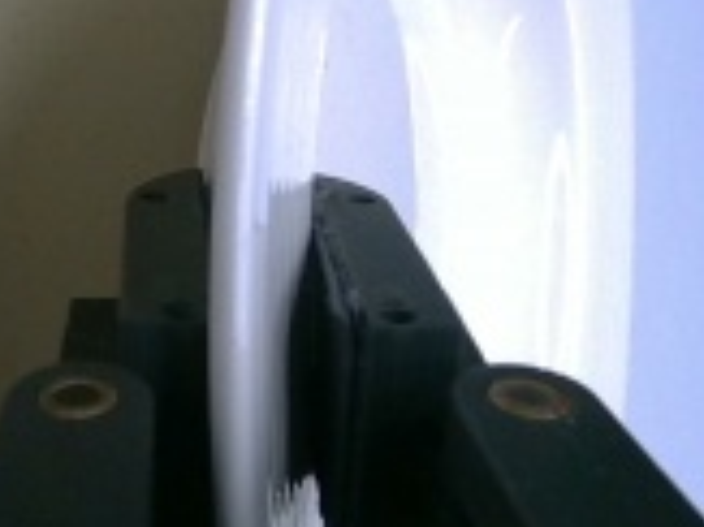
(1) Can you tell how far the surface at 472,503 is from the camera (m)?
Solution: 0.070 m
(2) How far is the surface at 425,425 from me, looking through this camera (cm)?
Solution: 8.1 cm
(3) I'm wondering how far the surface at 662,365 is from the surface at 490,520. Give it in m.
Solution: 0.306 m
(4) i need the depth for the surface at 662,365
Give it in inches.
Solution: 14.1 in
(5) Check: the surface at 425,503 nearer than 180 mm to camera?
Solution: yes
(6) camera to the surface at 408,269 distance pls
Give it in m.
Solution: 0.089 m
